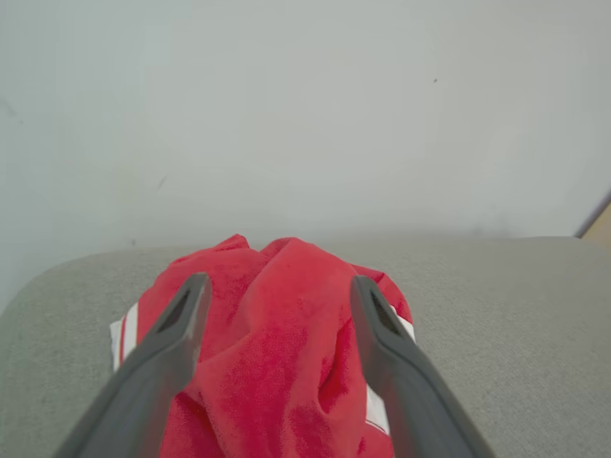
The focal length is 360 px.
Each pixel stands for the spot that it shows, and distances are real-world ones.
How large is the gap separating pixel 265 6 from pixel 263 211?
0.245 m

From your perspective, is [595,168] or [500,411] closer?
[500,411]

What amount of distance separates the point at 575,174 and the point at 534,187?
110 mm

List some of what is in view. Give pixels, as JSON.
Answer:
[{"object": "red striped garment", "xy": [270, 379]}, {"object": "grey seat", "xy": [510, 336]}]

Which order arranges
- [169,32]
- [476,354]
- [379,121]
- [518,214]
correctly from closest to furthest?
1. [476,354]
2. [169,32]
3. [379,121]
4. [518,214]

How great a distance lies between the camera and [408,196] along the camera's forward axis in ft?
2.010

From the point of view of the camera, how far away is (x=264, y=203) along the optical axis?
51.1 cm

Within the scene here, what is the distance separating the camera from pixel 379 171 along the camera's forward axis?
559 millimetres

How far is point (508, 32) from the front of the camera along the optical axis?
0.506 m

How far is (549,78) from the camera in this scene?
1.898ft

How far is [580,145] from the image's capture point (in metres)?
0.709

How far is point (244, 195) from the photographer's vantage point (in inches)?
19.32

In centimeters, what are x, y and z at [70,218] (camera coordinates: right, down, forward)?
(-28.3, -1.4, 41.1)

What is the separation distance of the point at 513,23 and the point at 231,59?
1.258 feet

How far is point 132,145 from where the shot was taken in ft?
1.307

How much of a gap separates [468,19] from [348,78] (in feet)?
0.566

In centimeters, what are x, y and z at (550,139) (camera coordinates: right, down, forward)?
(43.9, -16.0, 66.7)

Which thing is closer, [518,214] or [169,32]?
[169,32]
